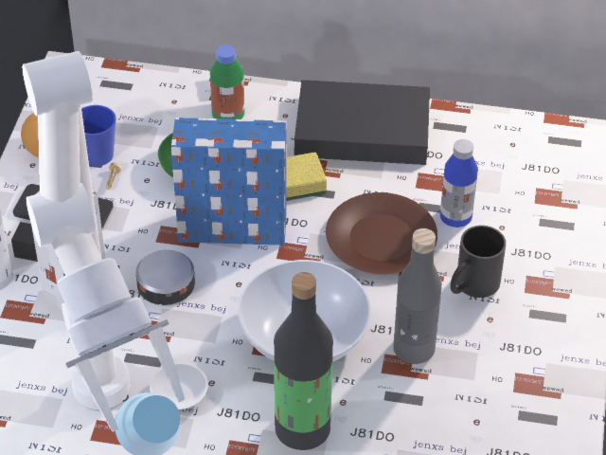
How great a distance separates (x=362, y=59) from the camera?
2810mm

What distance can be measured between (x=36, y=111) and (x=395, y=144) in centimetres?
82.5

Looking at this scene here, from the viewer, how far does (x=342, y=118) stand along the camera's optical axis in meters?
2.548

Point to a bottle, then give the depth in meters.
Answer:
(303,371), 2.033 meters

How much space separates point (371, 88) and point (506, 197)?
0.293m

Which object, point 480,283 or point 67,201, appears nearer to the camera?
point 67,201

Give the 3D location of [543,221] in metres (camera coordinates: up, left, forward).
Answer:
(0.009, -0.367, 2.451)

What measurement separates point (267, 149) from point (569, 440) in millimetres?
581

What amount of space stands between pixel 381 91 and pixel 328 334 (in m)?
0.666

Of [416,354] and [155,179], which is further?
[155,179]

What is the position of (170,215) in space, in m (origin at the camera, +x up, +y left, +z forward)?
(0.018, 0.202, 2.455)

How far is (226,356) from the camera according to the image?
7.436 feet

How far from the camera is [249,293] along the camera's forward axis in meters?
2.290

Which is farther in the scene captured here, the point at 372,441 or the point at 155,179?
the point at 155,179

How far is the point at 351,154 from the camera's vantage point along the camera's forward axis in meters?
2.528

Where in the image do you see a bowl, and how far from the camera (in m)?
[332, 304], 2.318 m

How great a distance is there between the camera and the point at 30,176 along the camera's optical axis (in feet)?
8.236

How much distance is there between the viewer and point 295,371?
6.674ft

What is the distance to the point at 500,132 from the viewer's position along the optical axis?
258.6cm
